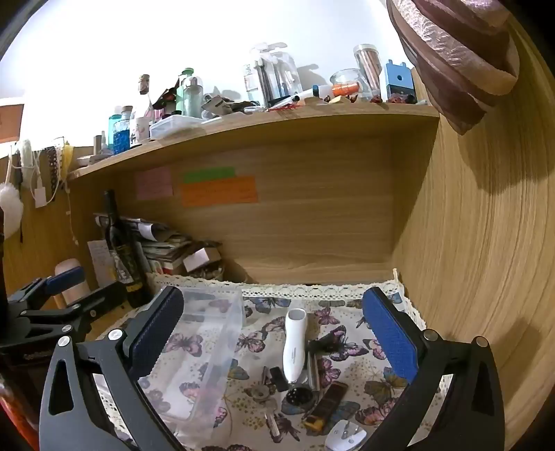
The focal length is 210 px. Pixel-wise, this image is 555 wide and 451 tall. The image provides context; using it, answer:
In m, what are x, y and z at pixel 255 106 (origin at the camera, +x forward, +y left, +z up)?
(0.258, 0.023, 0.170)

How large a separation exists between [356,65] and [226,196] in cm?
45.9

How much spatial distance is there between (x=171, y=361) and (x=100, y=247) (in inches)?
15.09

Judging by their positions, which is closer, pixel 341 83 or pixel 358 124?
pixel 341 83

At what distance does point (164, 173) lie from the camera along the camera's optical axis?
523mm

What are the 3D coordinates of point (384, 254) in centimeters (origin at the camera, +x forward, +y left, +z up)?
(46.4, -26.9, -5.7)

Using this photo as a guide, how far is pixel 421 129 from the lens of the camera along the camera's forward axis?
0.244 m

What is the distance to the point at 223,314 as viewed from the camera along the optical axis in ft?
1.292

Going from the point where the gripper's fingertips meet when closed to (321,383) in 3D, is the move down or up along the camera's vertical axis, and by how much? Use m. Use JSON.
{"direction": "down", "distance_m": 0.172}

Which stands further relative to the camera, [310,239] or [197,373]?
[310,239]

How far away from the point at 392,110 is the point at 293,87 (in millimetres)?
253

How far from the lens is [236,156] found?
1.551 feet

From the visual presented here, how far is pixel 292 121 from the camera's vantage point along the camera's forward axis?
0.247 meters

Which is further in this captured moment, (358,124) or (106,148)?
(106,148)

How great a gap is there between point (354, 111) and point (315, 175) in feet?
0.783

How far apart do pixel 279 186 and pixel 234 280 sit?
27.6 cm

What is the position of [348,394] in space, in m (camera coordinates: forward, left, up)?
(0.204, -0.098, -0.211)

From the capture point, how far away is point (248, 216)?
510 mm

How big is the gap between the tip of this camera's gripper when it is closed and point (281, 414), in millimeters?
198

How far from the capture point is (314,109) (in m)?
0.223

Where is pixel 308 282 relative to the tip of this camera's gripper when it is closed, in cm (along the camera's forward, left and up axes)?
(39.5, -9.0, -9.4)

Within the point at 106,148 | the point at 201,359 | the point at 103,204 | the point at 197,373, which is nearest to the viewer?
the point at 197,373

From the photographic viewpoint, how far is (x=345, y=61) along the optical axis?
0.371 m

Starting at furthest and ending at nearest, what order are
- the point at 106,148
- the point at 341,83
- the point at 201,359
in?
the point at 106,148, the point at 201,359, the point at 341,83

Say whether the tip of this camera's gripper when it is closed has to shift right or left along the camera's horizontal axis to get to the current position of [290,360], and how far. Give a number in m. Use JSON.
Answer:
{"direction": "right", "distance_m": 0.026}

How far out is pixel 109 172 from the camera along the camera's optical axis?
413 millimetres

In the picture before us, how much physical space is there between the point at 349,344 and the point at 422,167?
0.307m
